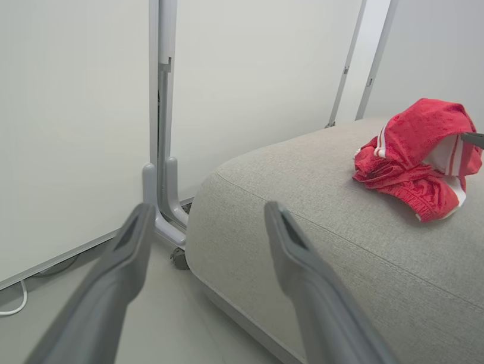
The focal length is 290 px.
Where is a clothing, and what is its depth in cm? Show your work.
Location: (415, 161)
Endpoints: (398, 197), (455, 103)
Size in pixels = √((455 - 398)² + (197 - 103)²) = 110 px
Physical size ≈ 14.0 cm
Distance = focal length × physical size / size in pixels = 290 × 14.0 / 110 = 36.9 cm
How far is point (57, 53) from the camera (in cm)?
51.0
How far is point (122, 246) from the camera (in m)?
0.085
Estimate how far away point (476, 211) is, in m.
0.415
